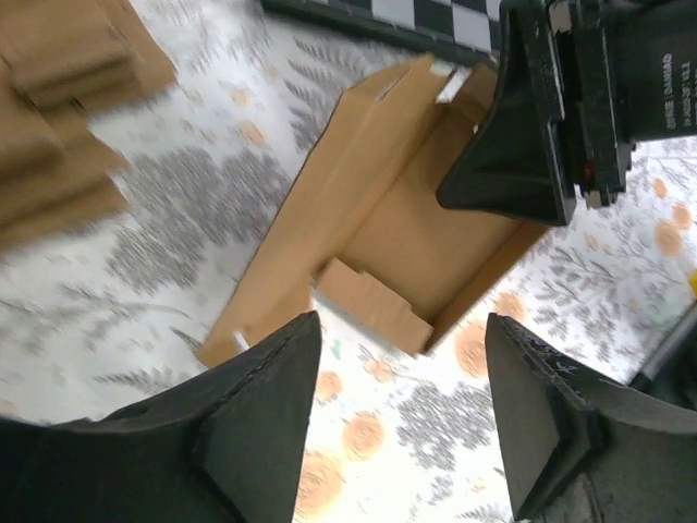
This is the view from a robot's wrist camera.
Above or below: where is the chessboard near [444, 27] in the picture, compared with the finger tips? Above.
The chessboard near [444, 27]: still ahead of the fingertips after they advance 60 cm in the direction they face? No.
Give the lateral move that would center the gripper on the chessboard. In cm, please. Right 3.0 cm.
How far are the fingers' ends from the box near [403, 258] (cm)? 14.9 cm.
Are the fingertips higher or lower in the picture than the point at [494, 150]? Lower.
